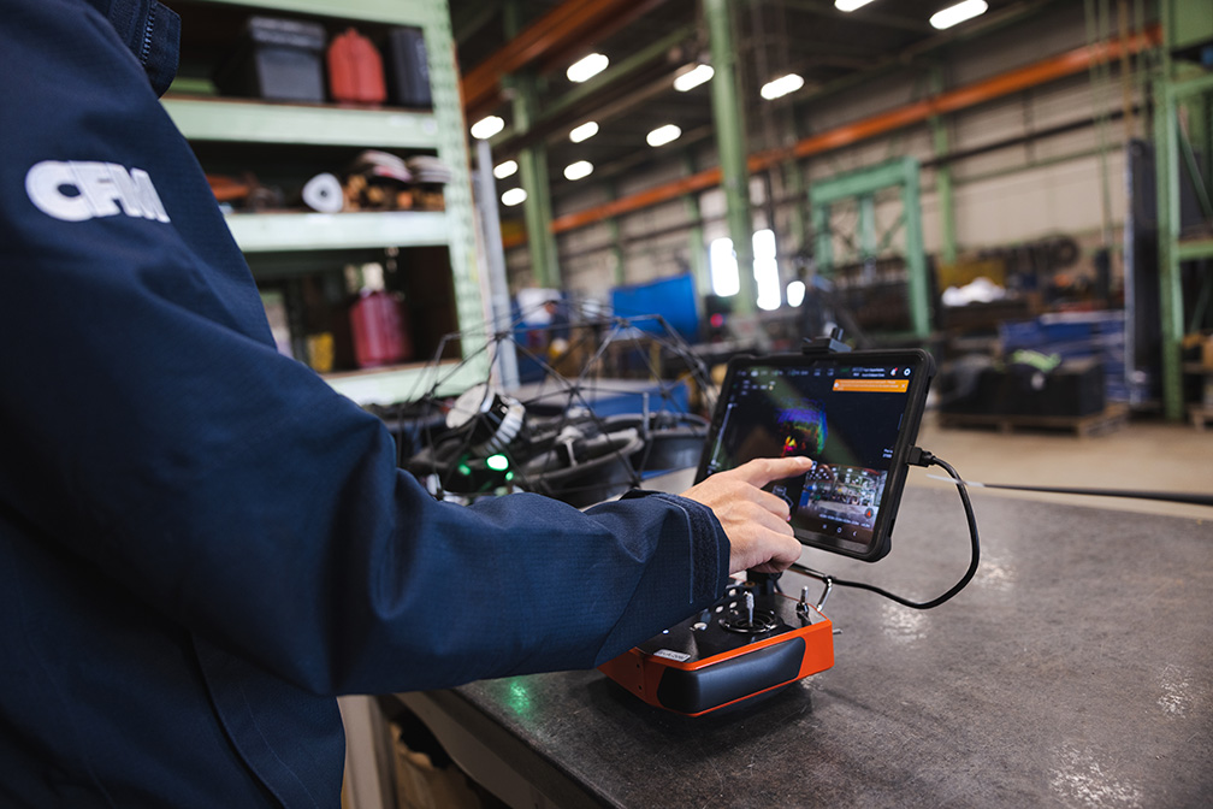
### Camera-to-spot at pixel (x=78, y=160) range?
19.6 in

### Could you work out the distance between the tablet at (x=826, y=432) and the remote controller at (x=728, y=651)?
8.2 in

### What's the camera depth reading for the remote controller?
25.6 in

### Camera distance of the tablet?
29.4 in

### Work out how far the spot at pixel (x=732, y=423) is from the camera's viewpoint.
32.6 in

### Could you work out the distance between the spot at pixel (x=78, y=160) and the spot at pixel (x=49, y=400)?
5.3 in

